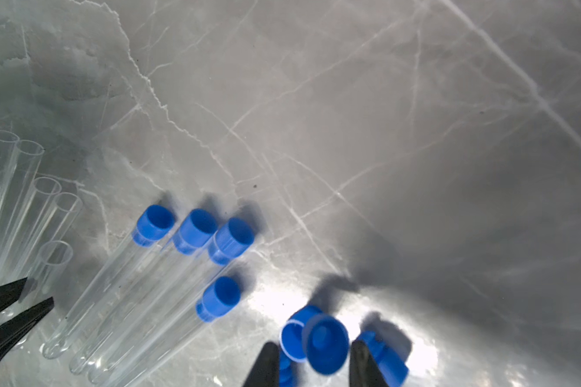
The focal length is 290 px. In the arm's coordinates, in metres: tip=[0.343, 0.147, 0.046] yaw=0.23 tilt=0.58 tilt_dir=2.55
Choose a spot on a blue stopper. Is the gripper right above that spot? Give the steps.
Blue stopper: pixel (154, 224)
Spot straight below the gripper: (307, 358)
Offset right in the picture ≈ -0.097 m
Offset up in the picture ≈ 0.031 m
Picture right, in the arm's axes = (cos(yaw), sin(yaw)) = (cos(0.23), sin(0.23)) = (0.974, 0.228)
Picture up, in the arm's axes = (-sin(yaw), cos(yaw)) = (-0.228, 0.974)
Move = offset right * picture right + offset up * picture up = -0.097 * (0.974, 0.228) + 0.031 * (-0.228, 0.974) = (-0.102, 0.008) m
New position = tip + move = (0.343, 0.147) + (-0.102, 0.008) = (0.241, 0.155) m
Length of the move = sqrt((-0.102)^2 + 0.008^2) = 0.102 m
Lined up (within 0.02 m)? 0.102 >= 0.02, so no
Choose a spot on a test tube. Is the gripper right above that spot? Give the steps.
Test tube: pixel (218, 300)
Spot straight below the gripper: (307, 358)
Offset right in the picture ≈ -0.054 m
Offset up in the picture ≈ 0.000 m
Picture right, in the arm's axes = (cos(yaw), sin(yaw)) = (cos(0.23), sin(0.23)) = (0.974, 0.228)
Picture up, in the arm's axes = (-sin(yaw), cos(yaw)) = (-0.228, 0.974)
Move = offset right * picture right + offset up * picture up = -0.054 * (0.974, 0.228) + 0.000 * (-0.228, 0.974) = (-0.053, -0.012) m
New position = tip + move = (0.343, 0.147) + (-0.053, -0.012) = (0.290, 0.135) m
Length of the move = sqrt((-0.053)^2 + (-0.012)^2) = 0.054 m
Lined up (within 0.02 m)? 0.054 >= 0.02, so no
